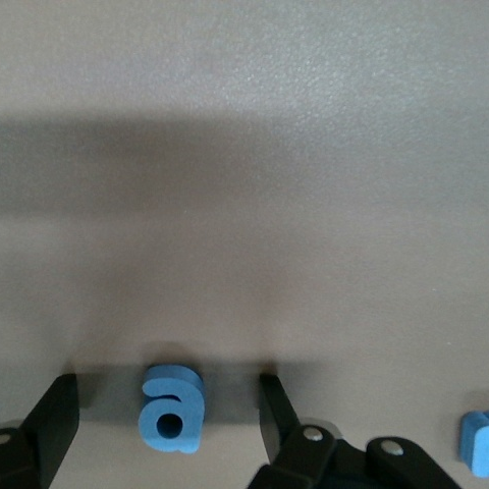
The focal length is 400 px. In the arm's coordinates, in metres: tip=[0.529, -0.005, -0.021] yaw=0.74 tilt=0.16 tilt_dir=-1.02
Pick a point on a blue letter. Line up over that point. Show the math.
Blue letter: at (171, 420)
Where the gripper would land: (166, 389)
Gap right in the picture ≈ 0.003 m
Gap up in the picture ≈ -0.003 m
Picture right, in the arm's axes = (cos(yaw), sin(yaw)) = (cos(0.74), sin(0.74)) = (0.738, 0.674)
Picture up, in the arm's axes = (-sin(yaw), cos(yaw)) = (-0.674, 0.738)
Move = gap right × picture right + gap up × picture up = 0.003 × (0.738, 0.674) + (-0.003) × (-0.674, 0.738) = (0.004, 0.000) m
Target = tip + move = (0.529, -0.005) + (0.004, 0.000) = (0.533, -0.005) m
Distance to move = √(0.004² + 0.000²) = 0.004 m
Lined up to begin with (within 0.02 m)? 0.004 < 0.02, so yes
